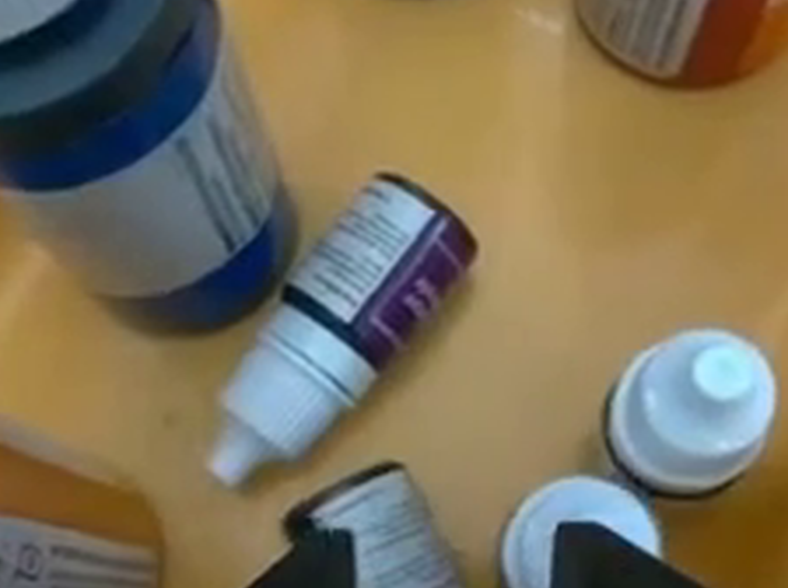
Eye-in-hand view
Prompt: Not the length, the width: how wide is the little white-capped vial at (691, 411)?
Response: ~1.8 cm

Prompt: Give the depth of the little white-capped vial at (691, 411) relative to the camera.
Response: ~12.3 cm

